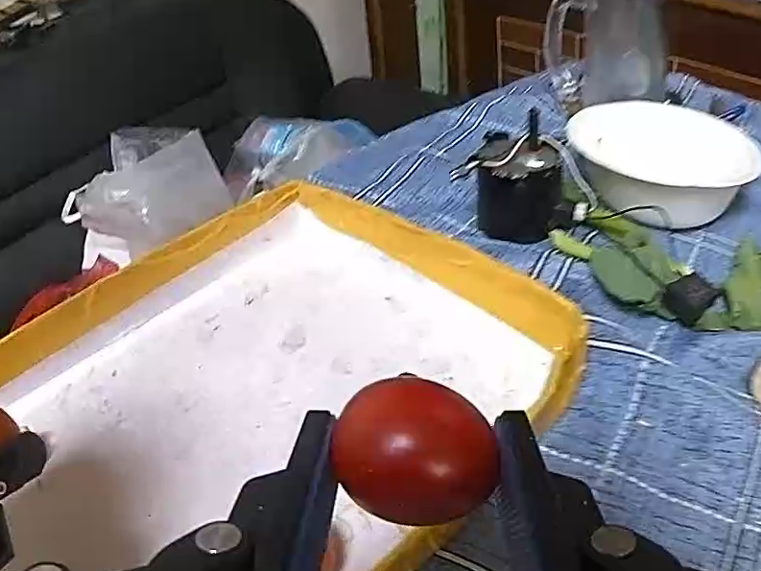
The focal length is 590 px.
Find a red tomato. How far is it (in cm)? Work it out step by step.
Location: (416, 455)
Opposite edges: (346, 405), (481, 501)
Size in the image = √((481 − 346)² + (501 − 405)²) = 166 px
True size ≈ 3.1 cm
Distance = focal length × true size ÷ size in the image = 590 × 3.1 ÷ 166 = 11.0 cm
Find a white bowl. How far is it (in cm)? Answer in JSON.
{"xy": [666, 156], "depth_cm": 43.4}
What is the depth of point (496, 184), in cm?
37.5
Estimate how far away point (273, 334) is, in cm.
33.1
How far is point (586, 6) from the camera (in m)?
0.463
